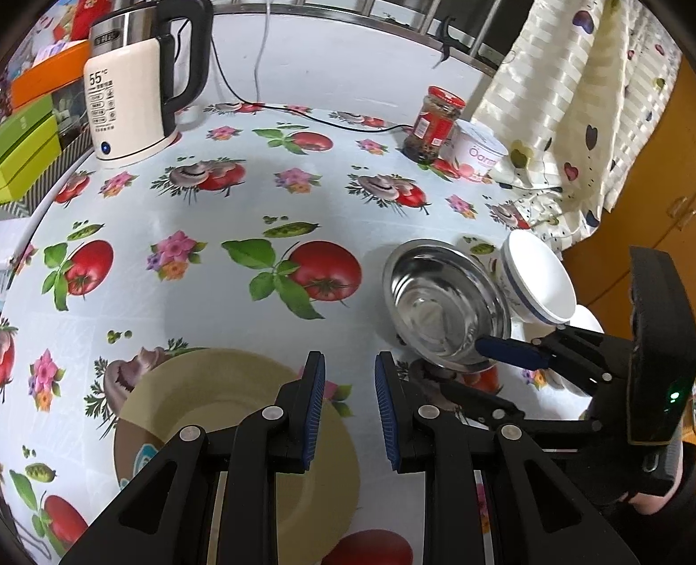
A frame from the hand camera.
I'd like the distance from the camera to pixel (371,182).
Around 35.2 centimetres.
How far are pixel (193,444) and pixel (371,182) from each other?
roughly 35.2 centimetres
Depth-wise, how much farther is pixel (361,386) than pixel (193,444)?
Around 13.6 centimetres deeper.
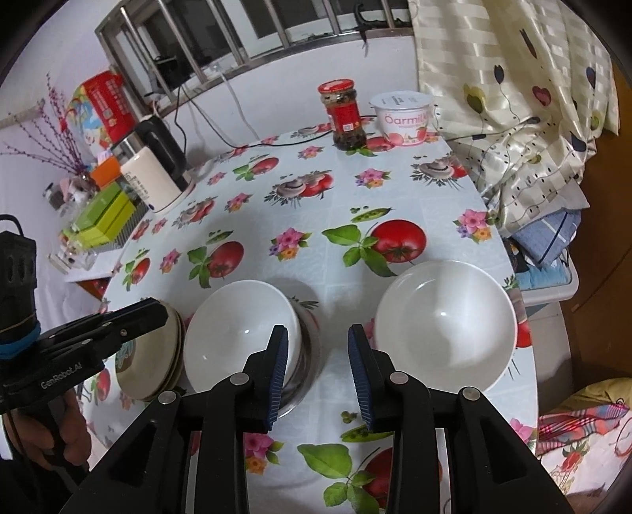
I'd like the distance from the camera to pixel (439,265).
Around 17.8 centimetres.
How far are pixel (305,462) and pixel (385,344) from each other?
roughly 13.6 centimetres
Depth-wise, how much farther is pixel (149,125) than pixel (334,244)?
Around 5.8 centimetres deeper.
